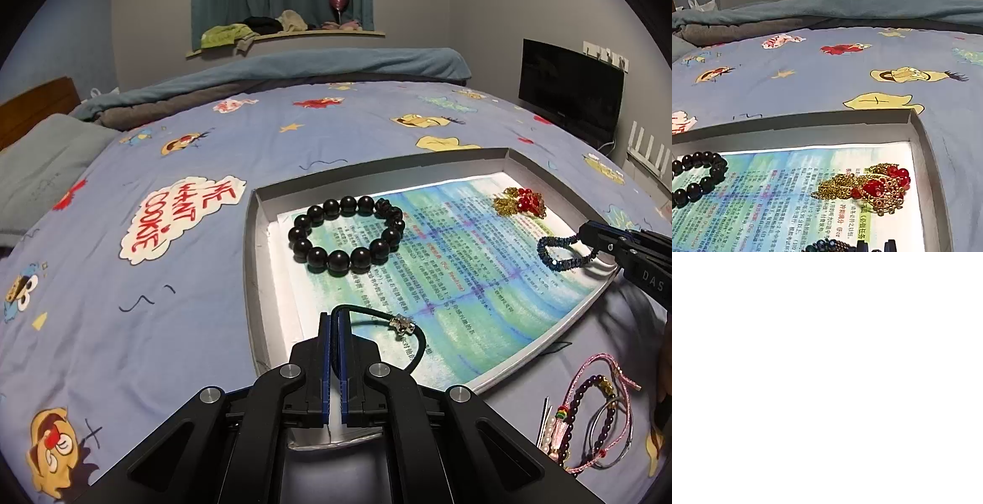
the shallow grey tray seen at <931, 157> distance from viewpoint - 0.161 m
lens-to-rolled blanket seen at <877, 9> distance - 0.982 m
extra camera distance the point at <831, 36> compared to the point at <734, 251> - 0.693 m
